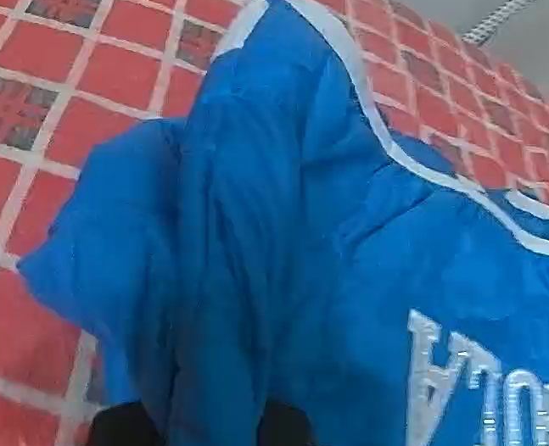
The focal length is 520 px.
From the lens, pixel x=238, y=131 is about 145 mm away.
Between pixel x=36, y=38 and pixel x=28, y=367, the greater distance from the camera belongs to pixel x=36, y=38.
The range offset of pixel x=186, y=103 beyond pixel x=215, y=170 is 144 mm.
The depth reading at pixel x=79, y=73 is 256 mm.
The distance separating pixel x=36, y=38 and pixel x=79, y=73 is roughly 36 mm.
